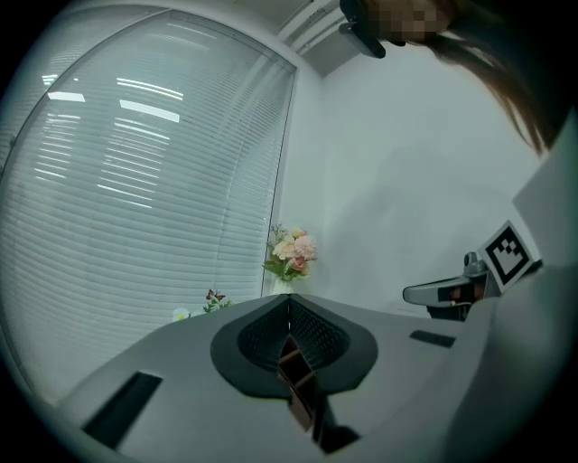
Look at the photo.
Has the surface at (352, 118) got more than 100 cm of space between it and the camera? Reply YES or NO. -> NO
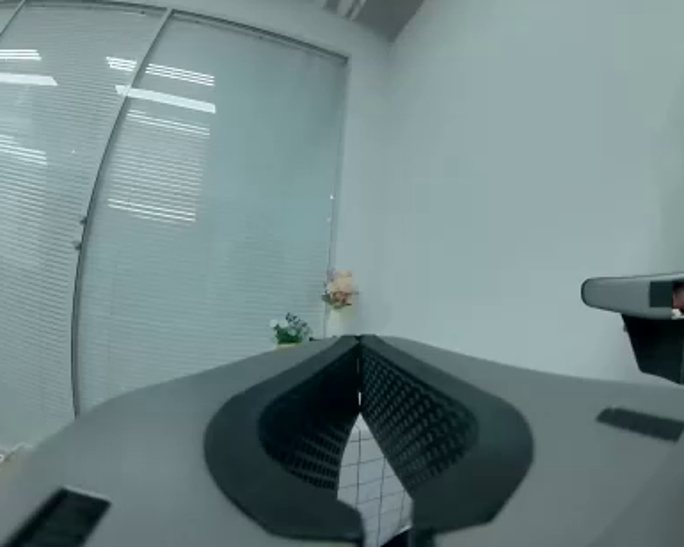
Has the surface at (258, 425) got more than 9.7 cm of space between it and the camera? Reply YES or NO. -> NO
